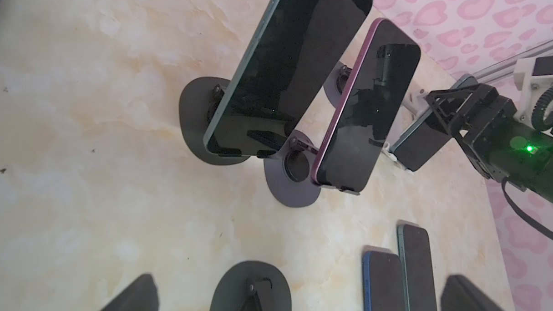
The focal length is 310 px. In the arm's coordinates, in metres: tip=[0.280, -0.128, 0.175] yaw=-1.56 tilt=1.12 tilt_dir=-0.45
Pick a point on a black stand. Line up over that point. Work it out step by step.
Black stand: at (251, 306)
Spot straight below the gripper: (125, 291)
Offset right in the picture ≈ 0.098 m
Offset up in the picture ≈ -0.012 m
Picture right, in the arm's axes = (cos(yaw), sin(yaw)) = (cos(-1.56), sin(-1.56)) = (0.011, -1.000)
Picture up, in the arm's axes = (-sin(yaw), cos(yaw)) = (1.000, 0.011)
Move = offset right · picture right + offset up · picture up = 0.098 · (0.011, -1.000) + (-0.012) · (1.000, 0.011) = (-0.011, -0.098) m
Target = tip + move = (0.280, -0.128) + (-0.011, -0.098) = (0.269, -0.226) m
Length of the move = √((-0.011)² + (-0.098)²) = 0.099 m
Lined up already (within 0.02 m)? 0.099 ≥ 0.02, so no
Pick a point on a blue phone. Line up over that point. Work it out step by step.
Blue phone: at (381, 264)
Spot straight below the gripper: (125, 291)
Offset right in the picture ≈ 0.278 m
Offset up in the picture ≈ 0.022 m
Picture right, in the arm's axes = (cos(yaw), sin(yaw)) = (cos(-1.56), sin(-1.56)) = (0.011, -1.000)
Picture up, in the arm's axes = (-sin(yaw), cos(yaw)) = (1.000, 0.011)
Move = offset right · picture right + offset up · picture up = 0.278 · (0.011, -1.000) + 0.022 · (1.000, 0.011) = (0.025, -0.278) m
Target = tip + move = (0.280, -0.128) + (0.025, -0.278) = (0.305, -0.406) m
Length of the move = √(0.025² + (-0.278)²) = 0.279 m
Lined up already (within 0.02 m)? 0.279 ≥ 0.02, so no
